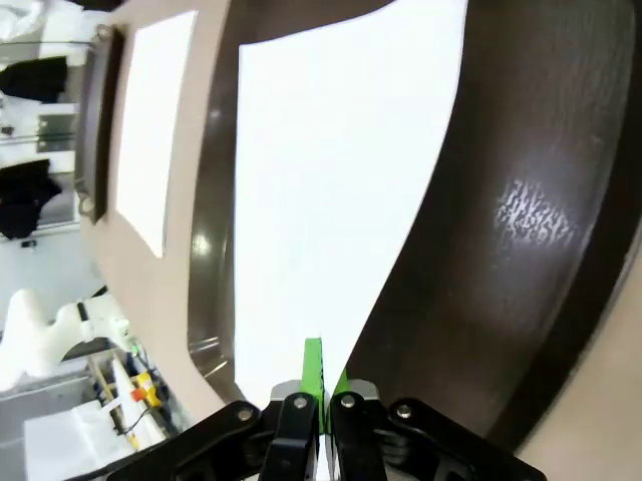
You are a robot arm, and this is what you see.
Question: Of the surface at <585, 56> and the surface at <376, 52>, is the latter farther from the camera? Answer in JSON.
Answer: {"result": true}

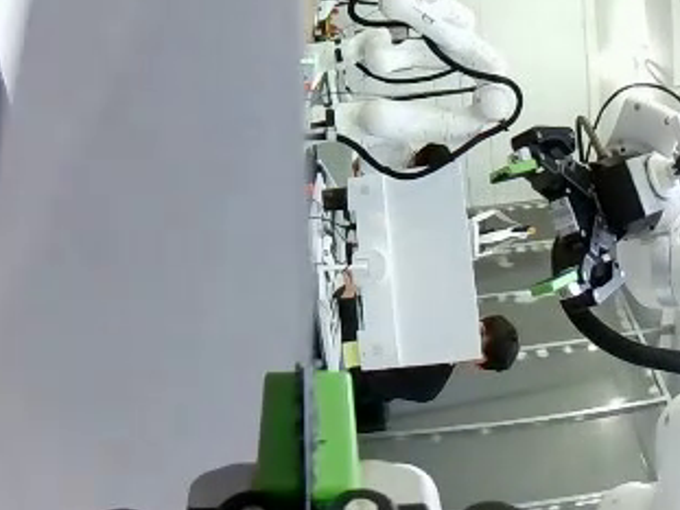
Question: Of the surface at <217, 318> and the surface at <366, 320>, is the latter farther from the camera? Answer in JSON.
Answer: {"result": true}

